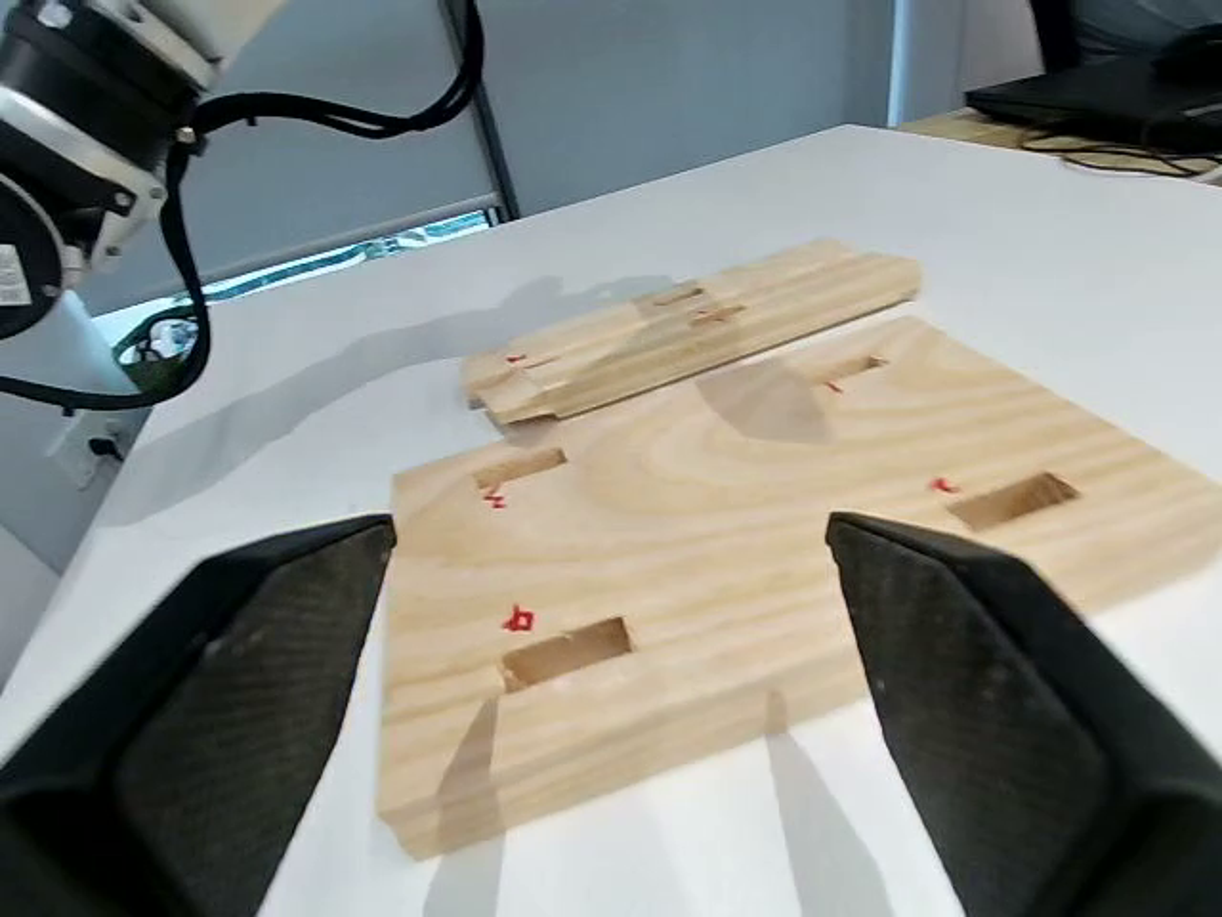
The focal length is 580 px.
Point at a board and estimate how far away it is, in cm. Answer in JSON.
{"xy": [617, 606], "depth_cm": 16.5}
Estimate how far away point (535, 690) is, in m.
0.149
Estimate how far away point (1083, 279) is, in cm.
30.8
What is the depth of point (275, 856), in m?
0.068
